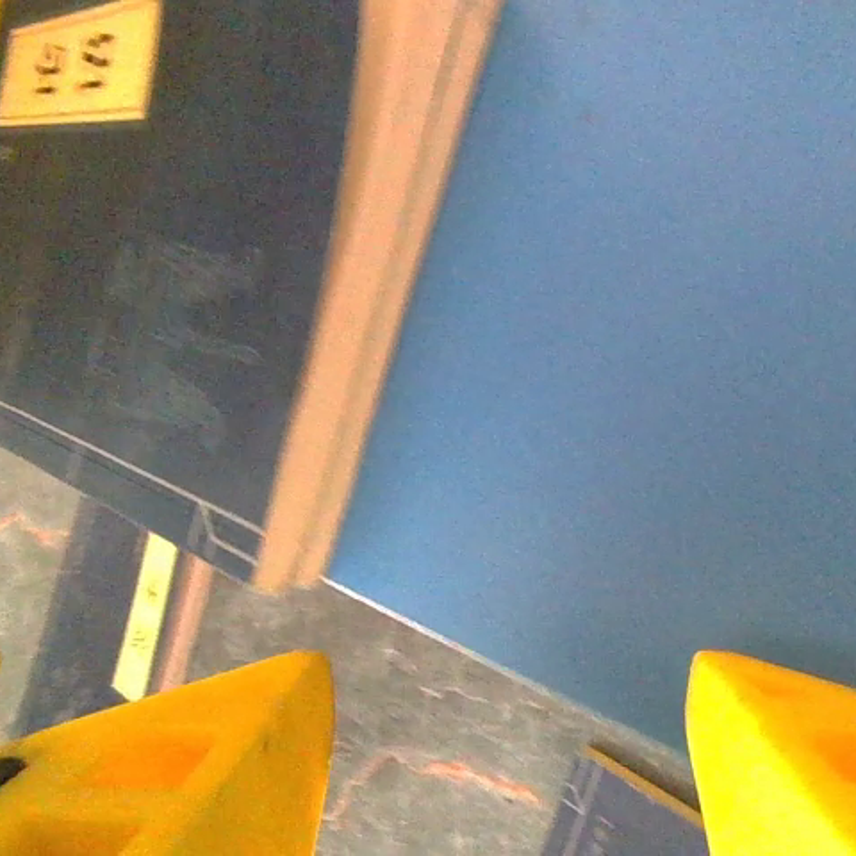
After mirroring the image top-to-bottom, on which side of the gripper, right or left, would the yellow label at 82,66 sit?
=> left
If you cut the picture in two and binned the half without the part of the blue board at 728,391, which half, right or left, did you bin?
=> left
